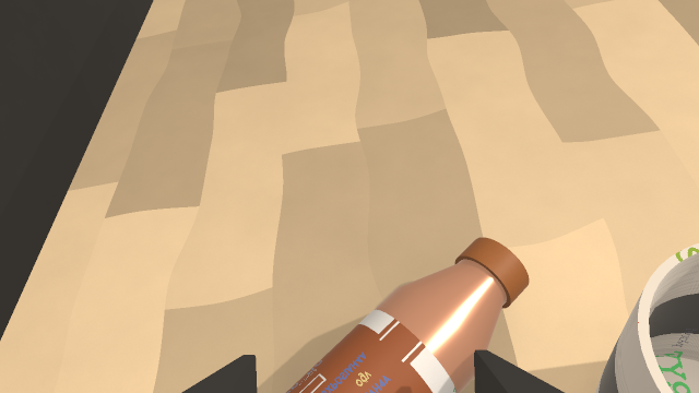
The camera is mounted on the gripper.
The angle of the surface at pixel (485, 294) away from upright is 50 degrees.
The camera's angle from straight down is 42 degrees.
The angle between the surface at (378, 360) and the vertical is 87 degrees.
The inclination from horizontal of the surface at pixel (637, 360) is 90 degrees.
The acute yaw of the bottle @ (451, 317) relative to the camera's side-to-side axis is 42 degrees.
